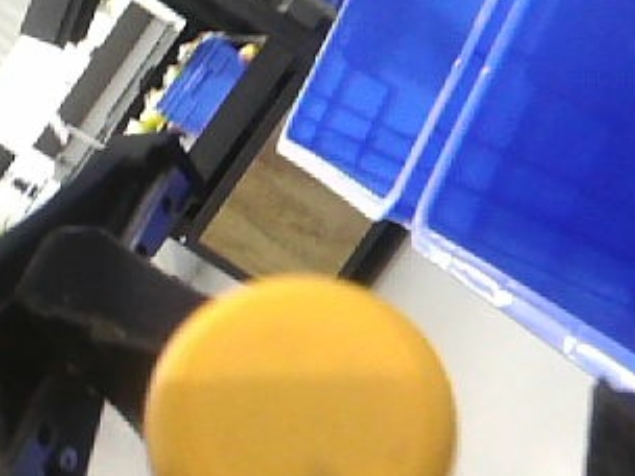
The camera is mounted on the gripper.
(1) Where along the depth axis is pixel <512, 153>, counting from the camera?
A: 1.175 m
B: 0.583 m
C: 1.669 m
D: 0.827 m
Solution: B
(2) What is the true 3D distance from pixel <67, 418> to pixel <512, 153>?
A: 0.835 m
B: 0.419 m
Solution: B
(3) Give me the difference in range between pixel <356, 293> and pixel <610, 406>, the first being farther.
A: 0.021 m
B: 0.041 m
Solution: A
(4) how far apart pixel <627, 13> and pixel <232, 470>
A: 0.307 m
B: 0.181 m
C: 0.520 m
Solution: C
